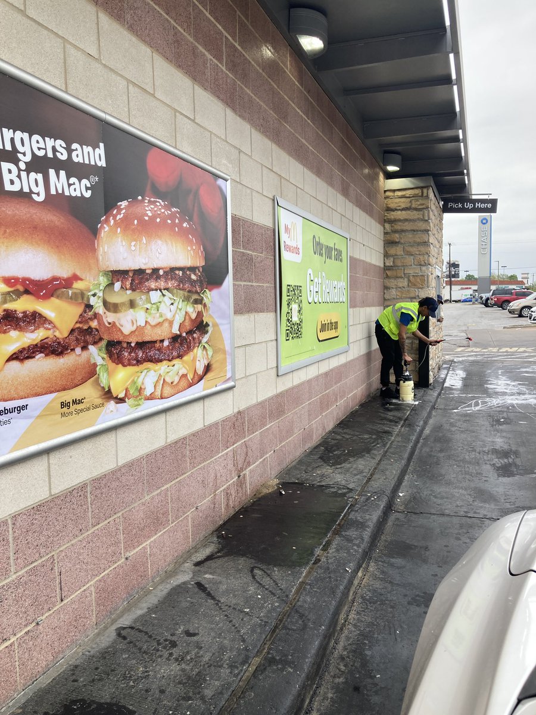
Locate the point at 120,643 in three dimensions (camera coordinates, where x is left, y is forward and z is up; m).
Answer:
(0.72, 2.78, -1.39)

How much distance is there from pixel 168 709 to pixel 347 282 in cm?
651

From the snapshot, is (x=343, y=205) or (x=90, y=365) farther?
(x=343, y=205)

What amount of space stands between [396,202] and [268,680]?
32.6 feet

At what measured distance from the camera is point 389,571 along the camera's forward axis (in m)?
3.97

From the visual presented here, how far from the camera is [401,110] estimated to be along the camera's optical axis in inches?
324

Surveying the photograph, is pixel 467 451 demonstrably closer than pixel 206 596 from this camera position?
No

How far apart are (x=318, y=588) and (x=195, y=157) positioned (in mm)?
2829

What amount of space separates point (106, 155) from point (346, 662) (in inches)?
114

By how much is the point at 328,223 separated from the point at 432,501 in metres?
3.55

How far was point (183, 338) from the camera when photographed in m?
3.62

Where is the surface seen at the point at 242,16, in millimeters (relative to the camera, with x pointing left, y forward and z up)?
(199, 4492, 2683)

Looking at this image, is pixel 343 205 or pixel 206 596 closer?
pixel 206 596

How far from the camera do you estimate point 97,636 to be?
113 inches

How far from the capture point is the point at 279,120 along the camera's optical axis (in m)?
5.35

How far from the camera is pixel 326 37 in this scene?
553 cm

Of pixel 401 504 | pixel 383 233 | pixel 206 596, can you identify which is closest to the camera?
pixel 206 596

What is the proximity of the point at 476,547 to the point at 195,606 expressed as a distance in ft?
5.26

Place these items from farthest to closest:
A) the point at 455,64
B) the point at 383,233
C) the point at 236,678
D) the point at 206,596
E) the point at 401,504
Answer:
the point at 383,233 > the point at 455,64 > the point at 401,504 > the point at 206,596 > the point at 236,678

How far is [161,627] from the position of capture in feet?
9.57

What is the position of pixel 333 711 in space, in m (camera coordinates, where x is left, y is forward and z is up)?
(-0.30, 2.62, -1.62)

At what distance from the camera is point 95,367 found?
2840mm

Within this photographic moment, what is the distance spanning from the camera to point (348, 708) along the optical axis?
263 cm
